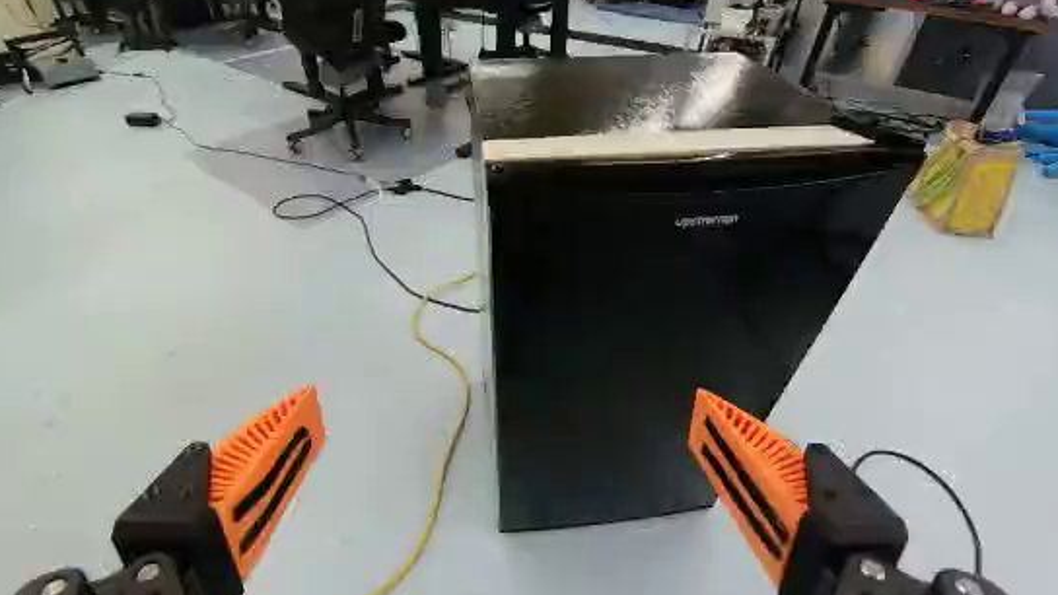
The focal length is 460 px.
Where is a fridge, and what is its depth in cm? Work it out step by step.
Pixel: (683, 345)
Opposite edges: (486, 298), (853, 276)
Span in the image = √((853 − 486)² + (298 − 276)²) = 368 px
Actual span ≈ 46.1 cm
Depth = focal length × actual span / span in the image = 460 × 46.1 / 368 = 57.6 cm
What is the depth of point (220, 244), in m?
1.75
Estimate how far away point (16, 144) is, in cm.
251.2
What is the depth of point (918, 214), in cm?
194.7
